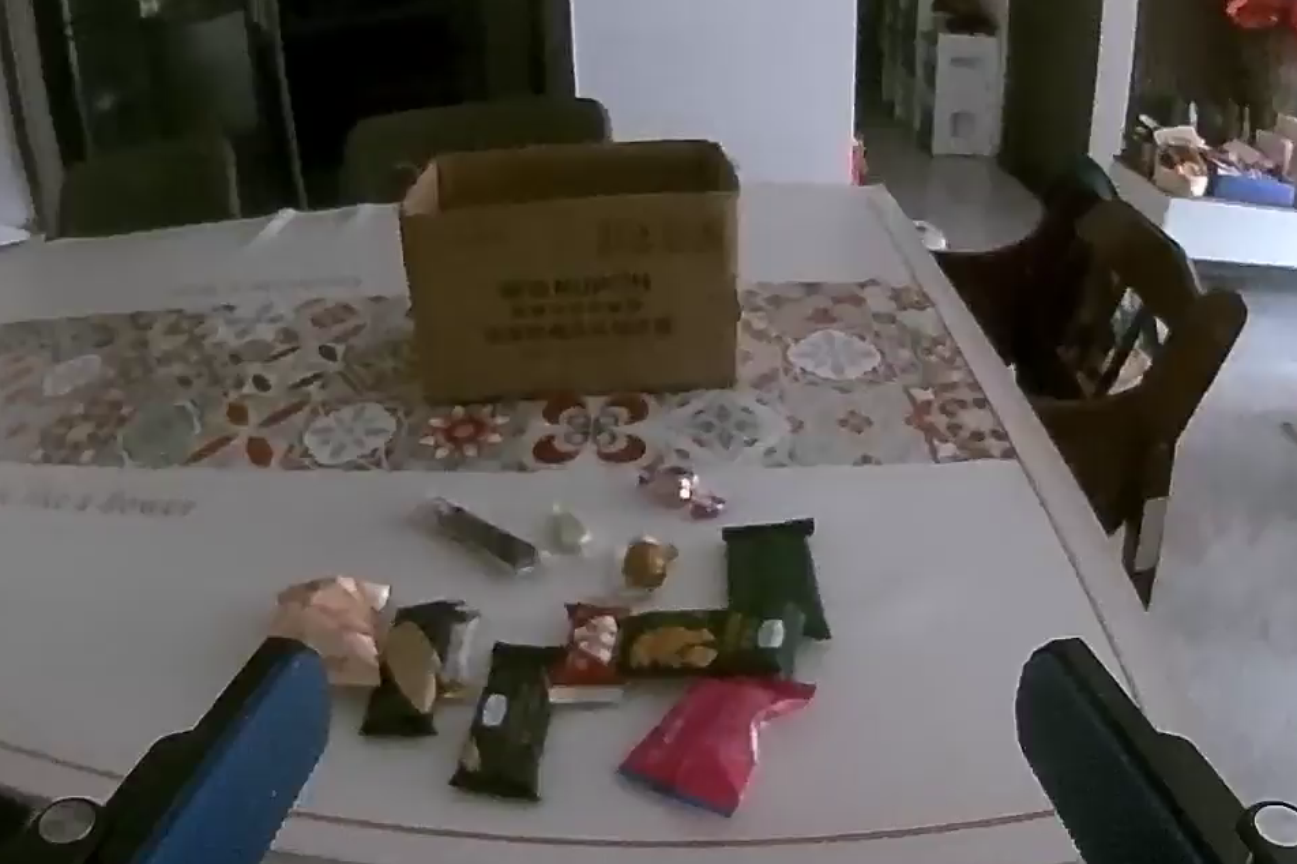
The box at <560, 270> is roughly 0.221 m across.
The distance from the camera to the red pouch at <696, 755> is 0.329 m.
